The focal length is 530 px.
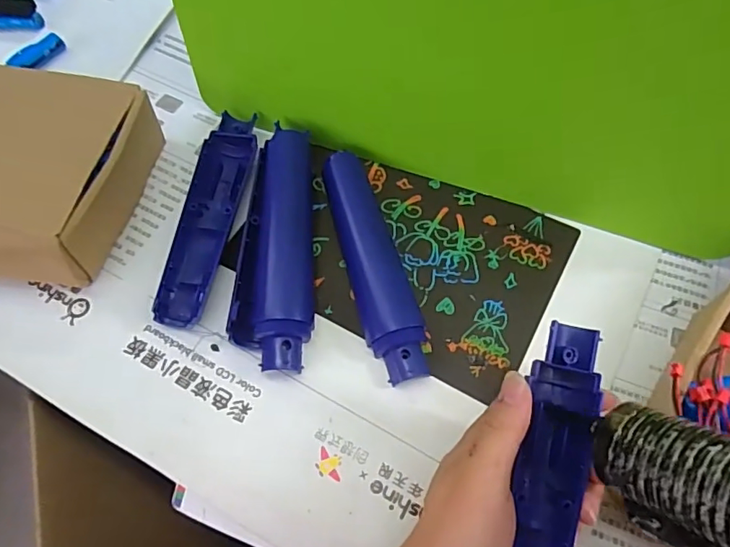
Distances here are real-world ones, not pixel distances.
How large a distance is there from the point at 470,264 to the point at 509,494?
0.166m

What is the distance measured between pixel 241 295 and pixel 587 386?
20.6 centimetres

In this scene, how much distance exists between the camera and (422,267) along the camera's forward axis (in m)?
0.362

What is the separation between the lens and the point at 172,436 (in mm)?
316

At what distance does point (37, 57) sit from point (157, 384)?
29.5 centimetres

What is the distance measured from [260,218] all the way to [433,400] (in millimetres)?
164

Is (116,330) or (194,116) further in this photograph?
(194,116)

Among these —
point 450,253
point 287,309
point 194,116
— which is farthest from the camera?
point 194,116

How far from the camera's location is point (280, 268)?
1.118 feet

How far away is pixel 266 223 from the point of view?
352mm

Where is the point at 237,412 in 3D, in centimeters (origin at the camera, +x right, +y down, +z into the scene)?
(-7.7, 8.4, 32.0)

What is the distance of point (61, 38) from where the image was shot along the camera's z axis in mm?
446

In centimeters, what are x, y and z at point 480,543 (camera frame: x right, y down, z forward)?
(5.0, 11.6, 22.6)

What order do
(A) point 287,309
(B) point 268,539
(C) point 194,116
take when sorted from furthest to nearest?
(C) point 194,116, (A) point 287,309, (B) point 268,539

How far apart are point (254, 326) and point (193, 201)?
109mm

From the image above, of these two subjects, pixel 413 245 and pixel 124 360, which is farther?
pixel 413 245

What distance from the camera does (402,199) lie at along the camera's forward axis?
0.387 meters

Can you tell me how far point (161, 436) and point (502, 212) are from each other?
0.269 metres

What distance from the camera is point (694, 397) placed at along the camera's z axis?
0.262m

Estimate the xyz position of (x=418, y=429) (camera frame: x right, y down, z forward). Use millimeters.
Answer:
(32, 93, 314)

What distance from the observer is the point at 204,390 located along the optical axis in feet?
1.069

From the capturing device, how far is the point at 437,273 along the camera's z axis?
36.0 cm
